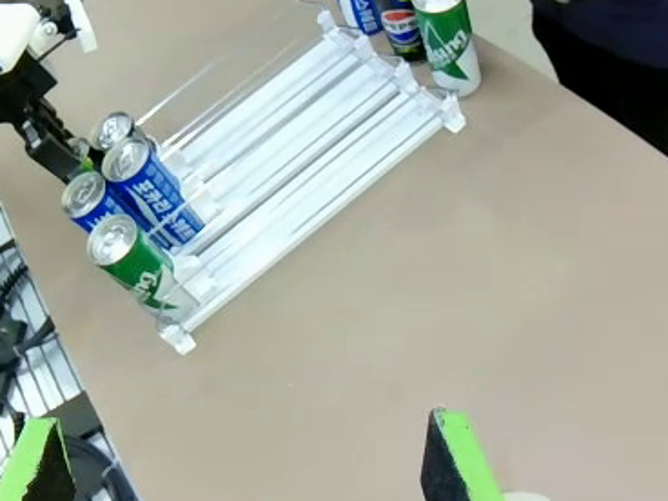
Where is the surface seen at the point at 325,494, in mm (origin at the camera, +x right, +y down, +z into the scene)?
(-4, 210, 540)

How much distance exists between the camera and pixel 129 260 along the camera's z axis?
21.68 inches

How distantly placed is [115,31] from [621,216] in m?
0.79

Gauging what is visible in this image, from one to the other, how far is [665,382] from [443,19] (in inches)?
15.17

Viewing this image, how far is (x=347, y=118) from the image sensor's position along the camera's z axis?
71.9 cm

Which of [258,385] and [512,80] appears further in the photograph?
[512,80]

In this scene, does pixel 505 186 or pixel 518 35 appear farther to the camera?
pixel 518 35

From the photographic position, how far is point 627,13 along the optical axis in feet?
2.56

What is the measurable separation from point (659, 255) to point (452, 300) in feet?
0.65

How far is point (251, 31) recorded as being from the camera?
2.797 feet

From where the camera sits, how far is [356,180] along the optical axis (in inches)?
26.63

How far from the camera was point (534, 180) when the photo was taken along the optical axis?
621 millimetres

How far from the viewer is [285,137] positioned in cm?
73.4

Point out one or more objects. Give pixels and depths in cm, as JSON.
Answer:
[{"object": "tan tabletop", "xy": [589, 296], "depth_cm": 55.4}]

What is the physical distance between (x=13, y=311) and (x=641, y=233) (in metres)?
0.89

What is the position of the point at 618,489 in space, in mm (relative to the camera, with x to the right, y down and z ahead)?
(232, 191, 473)

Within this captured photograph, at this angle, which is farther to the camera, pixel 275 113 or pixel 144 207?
pixel 275 113

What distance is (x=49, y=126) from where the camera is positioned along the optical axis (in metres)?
0.58
